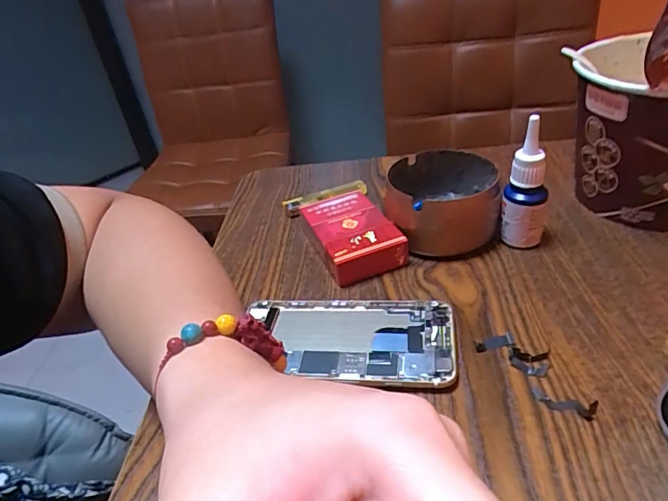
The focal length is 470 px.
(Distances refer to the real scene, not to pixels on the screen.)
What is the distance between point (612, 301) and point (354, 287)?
0.545 feet

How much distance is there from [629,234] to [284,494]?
34.4 cm

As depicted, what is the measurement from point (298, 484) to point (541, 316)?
230 millimetres

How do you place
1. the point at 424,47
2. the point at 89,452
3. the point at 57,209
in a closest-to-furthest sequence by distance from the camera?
1. the point at 57,209
2. the point at 89,452
3. the point at 424,47

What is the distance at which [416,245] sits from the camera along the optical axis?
0.362 metres

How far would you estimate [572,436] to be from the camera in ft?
0.751

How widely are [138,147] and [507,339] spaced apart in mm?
1686

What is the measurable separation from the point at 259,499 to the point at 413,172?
318 mm

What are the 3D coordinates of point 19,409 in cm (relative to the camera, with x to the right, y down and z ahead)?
(-34.6, 17.4, 52.0)

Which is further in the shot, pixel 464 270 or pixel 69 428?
pixel 69 428

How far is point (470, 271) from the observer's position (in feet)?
1.103

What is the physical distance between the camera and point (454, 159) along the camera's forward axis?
1.250ft

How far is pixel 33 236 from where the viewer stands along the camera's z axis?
0.954 feet

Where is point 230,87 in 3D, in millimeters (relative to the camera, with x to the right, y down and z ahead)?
(-282, -442, 1283)

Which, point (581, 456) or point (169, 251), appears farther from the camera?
point (169, 251)

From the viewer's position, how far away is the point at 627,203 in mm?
348

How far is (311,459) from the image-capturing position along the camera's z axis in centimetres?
11.2

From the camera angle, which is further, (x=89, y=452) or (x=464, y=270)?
(x=89, y=452)

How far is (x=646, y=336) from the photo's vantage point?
0.895 ft

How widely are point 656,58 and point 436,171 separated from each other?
0.160m

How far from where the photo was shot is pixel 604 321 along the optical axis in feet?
0.937

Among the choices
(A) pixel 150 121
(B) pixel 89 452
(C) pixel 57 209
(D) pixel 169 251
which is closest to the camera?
(D) pixel 169 251

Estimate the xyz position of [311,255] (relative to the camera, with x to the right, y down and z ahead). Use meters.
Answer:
(-0.018, 0.004, 0.376)
